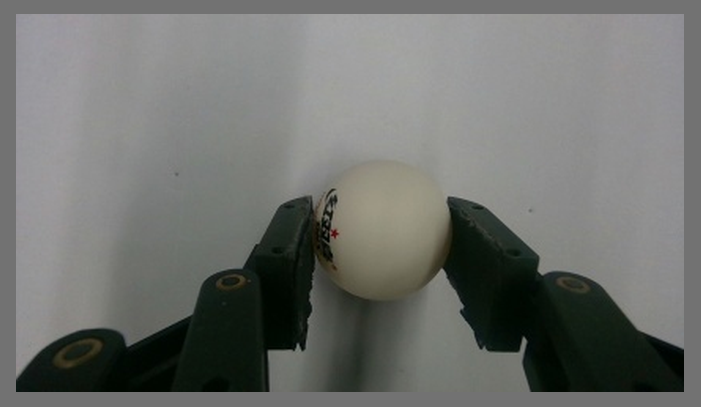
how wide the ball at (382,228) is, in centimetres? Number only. 3.3
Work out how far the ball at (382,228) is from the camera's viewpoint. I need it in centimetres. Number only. 7.5
